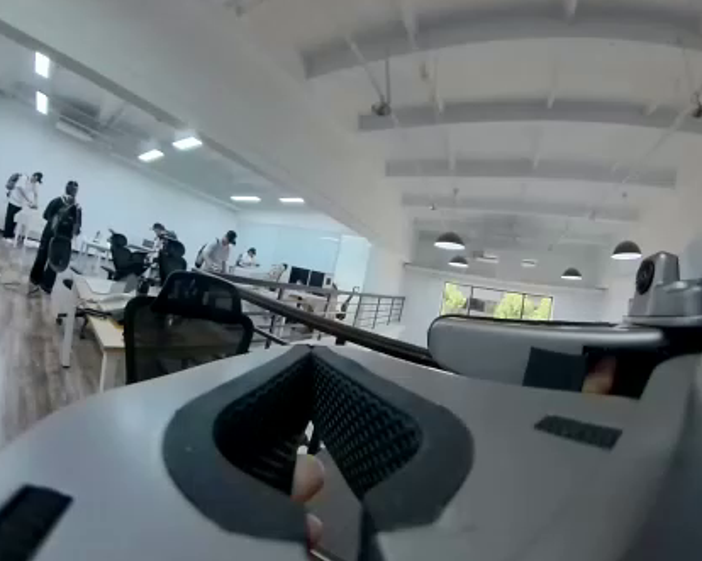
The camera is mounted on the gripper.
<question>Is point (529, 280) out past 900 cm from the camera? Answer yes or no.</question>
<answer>No</answer>
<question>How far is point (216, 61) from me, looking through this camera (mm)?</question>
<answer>1518 mm</answer>
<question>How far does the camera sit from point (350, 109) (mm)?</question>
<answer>3365 mm</answer>
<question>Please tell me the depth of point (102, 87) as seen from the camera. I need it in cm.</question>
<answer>95.6 cm</answer>
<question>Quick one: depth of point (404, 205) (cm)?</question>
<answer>644.6 cm</answer>
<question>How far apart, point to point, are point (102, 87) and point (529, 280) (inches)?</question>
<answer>337.1 in</answer>
